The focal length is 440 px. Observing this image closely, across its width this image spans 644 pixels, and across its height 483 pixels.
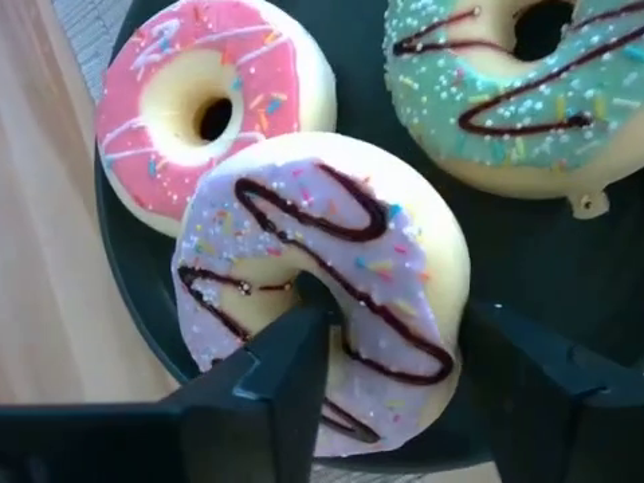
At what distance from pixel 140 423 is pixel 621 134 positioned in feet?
0.317

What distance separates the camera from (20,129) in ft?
0.769

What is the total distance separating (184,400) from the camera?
2.33 inches

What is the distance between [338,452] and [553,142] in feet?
0.285

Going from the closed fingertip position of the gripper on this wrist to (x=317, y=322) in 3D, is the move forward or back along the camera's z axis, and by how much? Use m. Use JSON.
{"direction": "back", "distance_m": 0.021}

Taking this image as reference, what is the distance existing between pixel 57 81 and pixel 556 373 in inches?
9.89

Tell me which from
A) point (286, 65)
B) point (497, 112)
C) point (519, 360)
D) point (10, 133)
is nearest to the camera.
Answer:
point (519, 360)

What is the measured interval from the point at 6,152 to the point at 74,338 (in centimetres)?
10.7

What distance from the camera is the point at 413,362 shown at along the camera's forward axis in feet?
0.293

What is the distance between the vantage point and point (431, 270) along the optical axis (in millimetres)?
85

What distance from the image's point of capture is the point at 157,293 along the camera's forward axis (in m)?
0.158

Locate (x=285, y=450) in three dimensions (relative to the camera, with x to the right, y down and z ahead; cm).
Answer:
(-0.5, 3.1, 6.5)

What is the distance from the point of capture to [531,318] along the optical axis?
0.121 meters

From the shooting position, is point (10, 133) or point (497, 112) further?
point (10, 133)

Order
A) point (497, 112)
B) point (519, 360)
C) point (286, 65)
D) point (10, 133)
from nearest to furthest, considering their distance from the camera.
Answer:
1. point (519, 360)
2. point (497, 112)
3. point (286, 65)
4. point (10, 133)

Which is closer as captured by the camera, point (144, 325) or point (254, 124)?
point (254, 124)

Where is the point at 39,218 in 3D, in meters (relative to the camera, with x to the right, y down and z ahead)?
(-0.136, -0.011, 0.223)

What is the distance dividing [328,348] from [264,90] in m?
0.074

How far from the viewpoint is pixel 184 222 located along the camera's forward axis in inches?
4.29

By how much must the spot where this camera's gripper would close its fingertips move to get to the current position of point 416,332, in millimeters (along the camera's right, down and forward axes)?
(-1, 0, -20)

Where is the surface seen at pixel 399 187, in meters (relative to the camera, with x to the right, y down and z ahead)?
(0.015, -0.011, 0.086)

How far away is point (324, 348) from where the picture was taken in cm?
9.3

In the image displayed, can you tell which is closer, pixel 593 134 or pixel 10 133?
pixel 593 134

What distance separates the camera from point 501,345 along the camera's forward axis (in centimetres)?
7.8

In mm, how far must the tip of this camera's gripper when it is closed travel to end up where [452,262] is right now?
26

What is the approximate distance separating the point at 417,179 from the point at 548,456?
0.054 m

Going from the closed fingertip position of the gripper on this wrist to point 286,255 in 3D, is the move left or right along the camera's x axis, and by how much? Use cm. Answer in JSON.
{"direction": "left", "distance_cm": 2.8}
